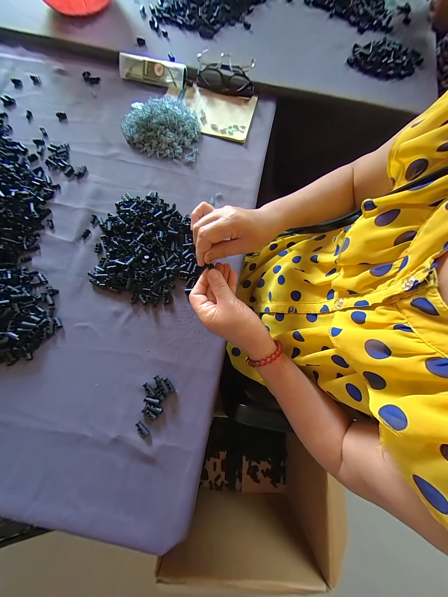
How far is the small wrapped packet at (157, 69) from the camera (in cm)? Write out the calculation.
Edges: (118, 65), (186, 78)
Physical size ≈ 15.7 cm
Size in pixels = √((186 - 118)² + (78 - 65)²) = 69 px
Focal length ≈ 190 px
Distance from the camera = focal length × physical size / size in pixels = 190 × 15.7 / 69 = 43.2 cm
